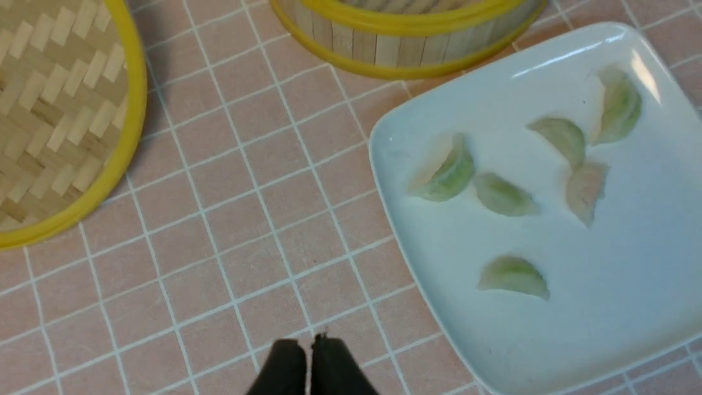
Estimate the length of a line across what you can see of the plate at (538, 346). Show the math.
Actual span ≈ 24.1 cm
Edge pixels: (499, 61), (626, 367)
Span in pixels = √((626 - 499)² + (367 - 61)²) = 331 px
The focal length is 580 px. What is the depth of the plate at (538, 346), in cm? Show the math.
Depth = focal length · actual span / span in pixels = 580 · 24.1 / 331 = 42.2 cm
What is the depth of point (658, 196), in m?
0.428
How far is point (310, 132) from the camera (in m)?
0.472
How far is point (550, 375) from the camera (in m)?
0.400
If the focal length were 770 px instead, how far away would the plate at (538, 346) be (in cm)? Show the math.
Depth = focal length · actual span / span in pixels = 770 · 24.1 / 331 = 56.1 cm
